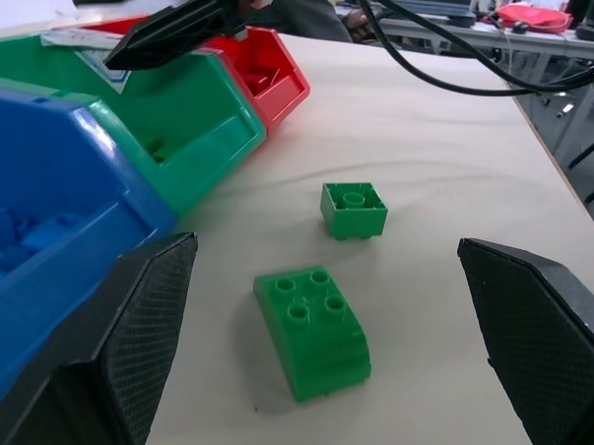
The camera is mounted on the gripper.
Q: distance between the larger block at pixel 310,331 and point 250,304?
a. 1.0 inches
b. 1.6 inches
b
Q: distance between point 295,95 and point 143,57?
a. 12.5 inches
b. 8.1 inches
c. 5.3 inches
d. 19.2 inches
c
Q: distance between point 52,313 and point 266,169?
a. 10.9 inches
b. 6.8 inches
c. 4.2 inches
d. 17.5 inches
b
